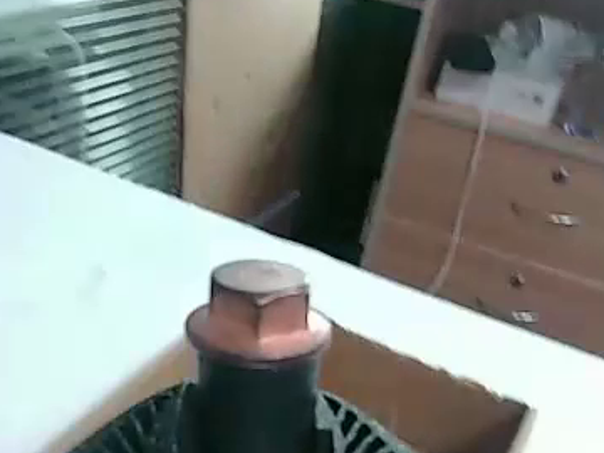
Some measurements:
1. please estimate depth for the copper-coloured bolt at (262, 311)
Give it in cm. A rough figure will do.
The copper-coloured bolt at (262, 311) has a depth from the camera of 11 cm.
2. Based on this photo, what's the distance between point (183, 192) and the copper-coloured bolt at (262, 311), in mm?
The distance of point (183, 192) from the copper-coloured bolt at (262, 311) is about 1135 mm.
